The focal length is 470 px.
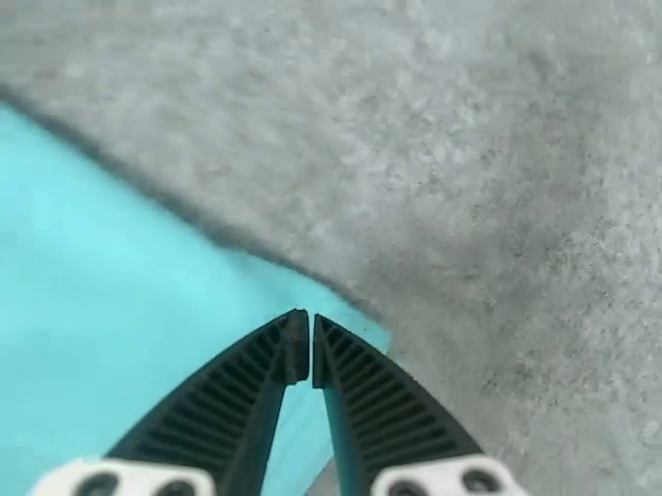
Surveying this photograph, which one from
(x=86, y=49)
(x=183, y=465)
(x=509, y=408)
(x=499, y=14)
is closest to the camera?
(x=183, y=465)

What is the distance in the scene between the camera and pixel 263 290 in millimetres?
171

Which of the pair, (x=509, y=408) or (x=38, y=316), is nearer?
(x=38, y=316)

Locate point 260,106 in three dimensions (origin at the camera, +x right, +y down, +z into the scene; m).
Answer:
(-0.028, -0.049, 0.162)

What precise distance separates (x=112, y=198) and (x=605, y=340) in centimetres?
20.6

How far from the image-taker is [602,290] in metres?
0.200

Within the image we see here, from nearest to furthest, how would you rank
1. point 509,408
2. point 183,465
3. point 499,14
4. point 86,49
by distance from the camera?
point 183,465 < point 86,49 < point 499,14 < point 509,408

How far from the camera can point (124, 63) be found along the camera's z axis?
0.152 metres

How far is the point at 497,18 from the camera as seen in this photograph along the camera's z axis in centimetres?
17.5

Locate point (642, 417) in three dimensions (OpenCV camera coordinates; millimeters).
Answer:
(139, 78, 215)

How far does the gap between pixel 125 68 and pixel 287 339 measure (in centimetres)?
10.5

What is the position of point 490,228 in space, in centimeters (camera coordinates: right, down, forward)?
(6.0, -0.8, 18.6)

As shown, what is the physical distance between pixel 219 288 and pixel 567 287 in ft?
0.464

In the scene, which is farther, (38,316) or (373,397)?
(38,316)

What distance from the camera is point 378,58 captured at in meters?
0.168

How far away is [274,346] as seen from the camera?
0.115 m

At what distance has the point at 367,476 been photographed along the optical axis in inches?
3.09

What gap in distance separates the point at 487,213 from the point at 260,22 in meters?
0.109

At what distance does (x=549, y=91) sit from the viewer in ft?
0.601

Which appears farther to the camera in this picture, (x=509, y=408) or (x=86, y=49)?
(x=509, y=408)

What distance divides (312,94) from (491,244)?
0.298 feet

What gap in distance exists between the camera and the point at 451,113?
17.6 cm

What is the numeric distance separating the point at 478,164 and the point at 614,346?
10.4 centimetres
